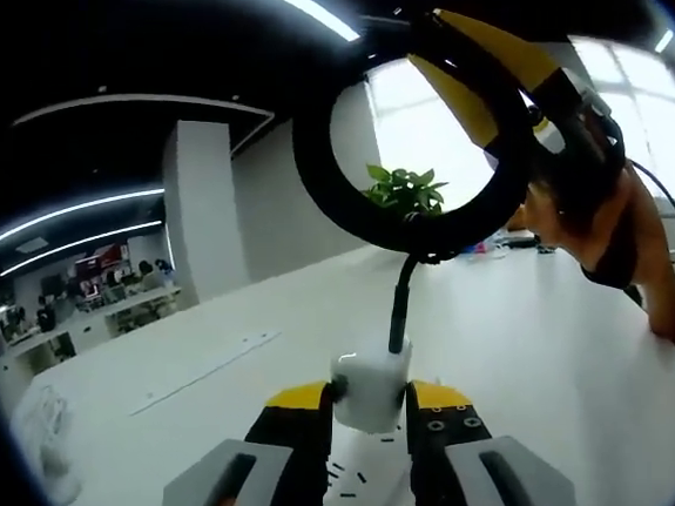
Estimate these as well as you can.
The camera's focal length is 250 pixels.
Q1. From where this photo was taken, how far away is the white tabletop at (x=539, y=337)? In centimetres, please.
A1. 20.0 centimetres

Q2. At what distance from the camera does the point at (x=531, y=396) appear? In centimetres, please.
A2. 12.8 centimetres

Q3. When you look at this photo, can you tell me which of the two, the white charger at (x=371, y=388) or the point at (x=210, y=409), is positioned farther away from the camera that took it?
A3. the point at (x=210, y=409)

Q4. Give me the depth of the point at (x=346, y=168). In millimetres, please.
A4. 2555 millimetres

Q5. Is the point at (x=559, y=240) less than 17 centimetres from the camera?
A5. yep

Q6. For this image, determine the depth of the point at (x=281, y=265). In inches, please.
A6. 131.7 inches

